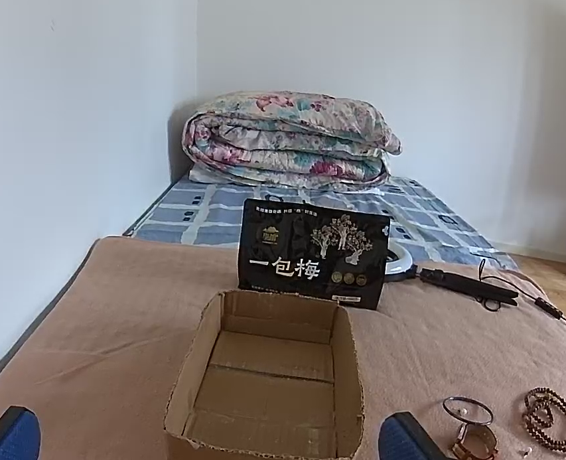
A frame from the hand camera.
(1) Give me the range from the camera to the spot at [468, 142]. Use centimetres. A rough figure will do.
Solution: 188 centimetres
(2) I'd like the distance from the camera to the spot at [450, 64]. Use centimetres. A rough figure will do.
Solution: 176 centimetres
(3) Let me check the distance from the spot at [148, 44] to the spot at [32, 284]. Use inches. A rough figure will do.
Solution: 30 inches
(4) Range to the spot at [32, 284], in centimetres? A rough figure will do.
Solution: 53 centimetres
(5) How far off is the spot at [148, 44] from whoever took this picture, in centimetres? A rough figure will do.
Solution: 101 centimetres
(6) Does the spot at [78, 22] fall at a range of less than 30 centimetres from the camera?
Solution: no
